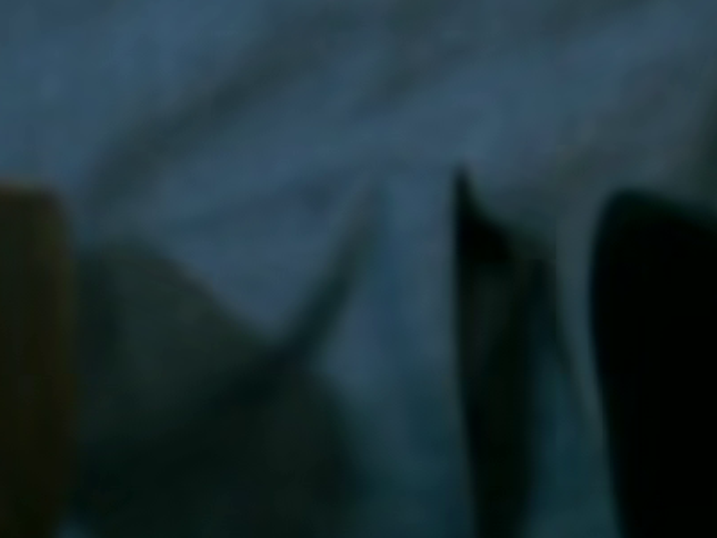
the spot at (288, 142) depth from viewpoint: 112 millimetres.
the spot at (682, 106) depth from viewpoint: 111 millimetres.
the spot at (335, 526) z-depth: 103 millimetres.
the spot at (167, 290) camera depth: 107 millimetres.
